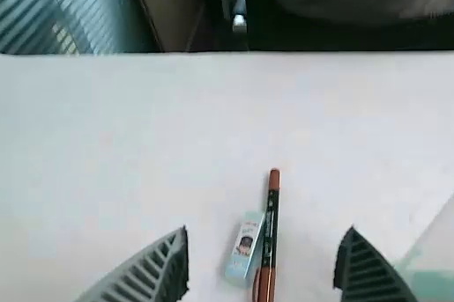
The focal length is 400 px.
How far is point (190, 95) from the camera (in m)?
0.46
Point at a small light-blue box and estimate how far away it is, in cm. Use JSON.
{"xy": [238, 267], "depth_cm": 29.8}
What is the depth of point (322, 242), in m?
0.32
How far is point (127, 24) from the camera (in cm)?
105.8
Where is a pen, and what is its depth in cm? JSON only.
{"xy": [265, 277], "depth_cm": 29.3}
